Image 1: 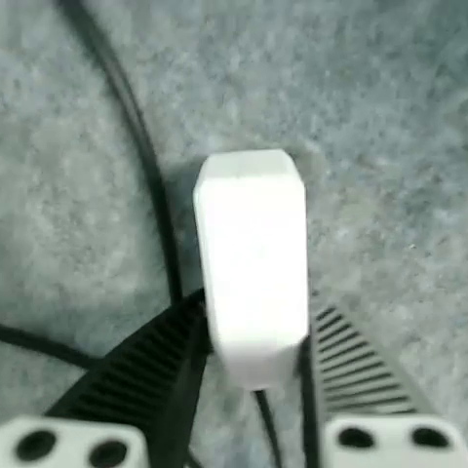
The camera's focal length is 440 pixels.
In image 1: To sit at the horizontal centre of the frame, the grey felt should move left.
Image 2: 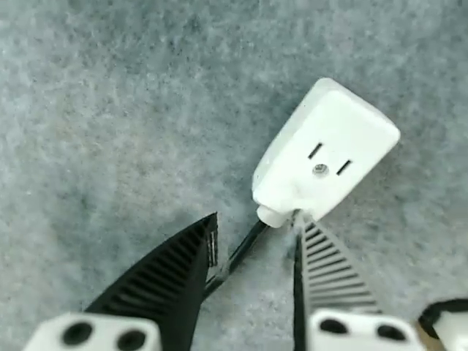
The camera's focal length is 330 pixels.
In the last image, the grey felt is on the left.
